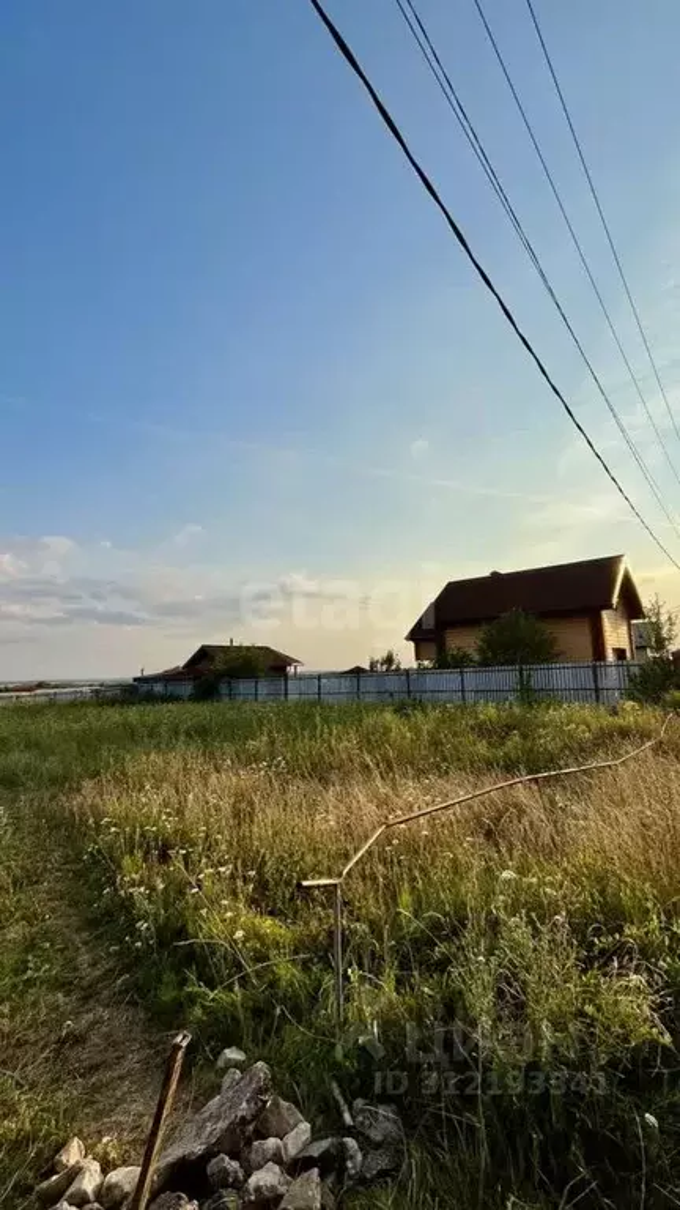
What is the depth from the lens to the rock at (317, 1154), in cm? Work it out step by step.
Opposite edges: (294, 1160), (341, 1160)
True size across the view ≈ 14.1 cm
Apparent size = 341 − 294 = 47 px
Focal length ≈ 650 px
Depth = focal length × true size / apparent size = 650 × 14.1 / 47 = 195.0 cm
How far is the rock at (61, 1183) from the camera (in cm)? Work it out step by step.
Opposite edges: (35, 1200), (81, 1164)
True size across the view ≈ 17.4 cm
Apparent size = √((81 − 35)² + (1200 − 1164)²) = 58 px
Depth = focal length × true size / apparent size = 650 × 17.4 / 58 = 195.0 cm
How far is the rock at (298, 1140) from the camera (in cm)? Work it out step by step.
Opposite edges: (309, 1124), (283, 1160)
True size across the view ≈ 13.8 cm
Apparent size = √((309 − 283)² + (1160 − 1124)²) = 44 px
Depth = focal length × true size / apparent size = 650 × 13.8 / 44 = 203.9 cm
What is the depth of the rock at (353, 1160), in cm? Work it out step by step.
Opposite edges: (348, 1136), (352, 1184)
True size across the view ≈ 14.4 cm
Apparent size = √((352 − 348)² + (1184 − 1136)²) = 48 px
Depth = focal length × true size / apparent size = 650 × 14.4 / 48 = 195.0 cm
